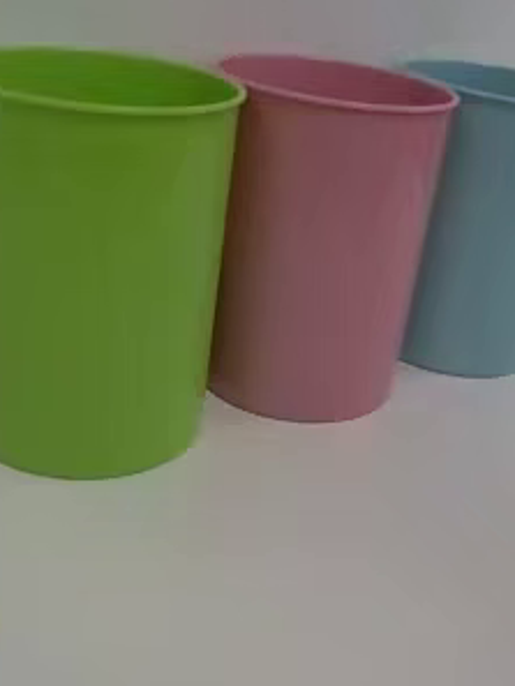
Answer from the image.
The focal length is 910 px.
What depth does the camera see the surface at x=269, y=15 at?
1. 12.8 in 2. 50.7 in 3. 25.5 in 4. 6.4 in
3
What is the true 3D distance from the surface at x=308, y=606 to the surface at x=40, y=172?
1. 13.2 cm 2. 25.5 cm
2
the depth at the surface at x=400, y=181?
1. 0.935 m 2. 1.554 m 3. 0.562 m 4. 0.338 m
3
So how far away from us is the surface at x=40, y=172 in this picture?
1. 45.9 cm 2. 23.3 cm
1
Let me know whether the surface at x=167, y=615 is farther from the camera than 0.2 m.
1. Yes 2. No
1
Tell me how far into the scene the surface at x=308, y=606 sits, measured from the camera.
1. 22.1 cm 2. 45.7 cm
2
